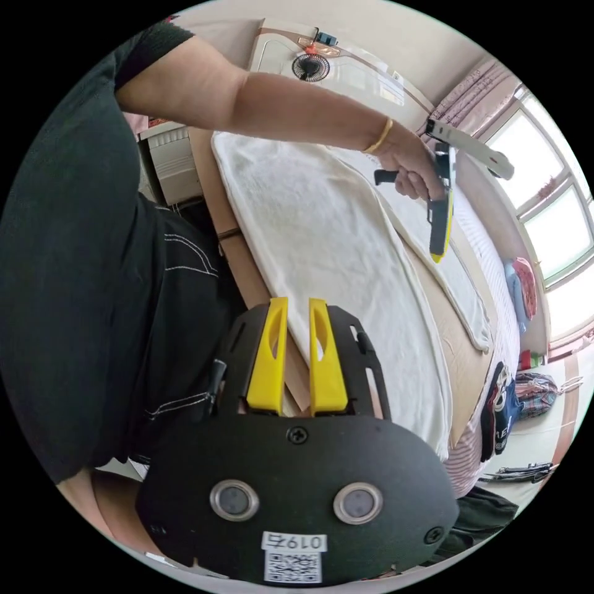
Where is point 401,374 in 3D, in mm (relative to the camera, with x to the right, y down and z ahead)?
(201, 147, 292)

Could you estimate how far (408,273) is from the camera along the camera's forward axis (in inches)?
14.26

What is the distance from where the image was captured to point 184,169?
674 mm

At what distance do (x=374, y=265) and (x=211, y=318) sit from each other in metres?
0.320

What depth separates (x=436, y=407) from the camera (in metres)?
0.291

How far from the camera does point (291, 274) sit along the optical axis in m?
0.291

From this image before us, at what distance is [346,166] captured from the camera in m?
0.398

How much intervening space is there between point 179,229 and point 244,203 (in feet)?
0.442

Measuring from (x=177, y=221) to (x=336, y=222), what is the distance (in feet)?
1.044

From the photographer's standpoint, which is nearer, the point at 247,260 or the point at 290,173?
the point at 247,260

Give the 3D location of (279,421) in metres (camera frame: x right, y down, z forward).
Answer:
(-0.007, 0.040, 0.049)

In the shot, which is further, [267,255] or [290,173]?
[290,173]

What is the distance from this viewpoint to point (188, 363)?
19.2cm

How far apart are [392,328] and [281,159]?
48.7 cm

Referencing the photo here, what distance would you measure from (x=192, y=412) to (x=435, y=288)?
1.988 ft

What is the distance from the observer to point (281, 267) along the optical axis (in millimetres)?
289

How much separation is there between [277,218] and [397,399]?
42.3 cm

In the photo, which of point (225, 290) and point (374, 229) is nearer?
point (225, 290)

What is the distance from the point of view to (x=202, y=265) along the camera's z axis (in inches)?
9.69

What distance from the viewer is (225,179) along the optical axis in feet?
0.975

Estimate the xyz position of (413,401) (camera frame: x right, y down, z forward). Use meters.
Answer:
(0.240, 0.213, 0.283)
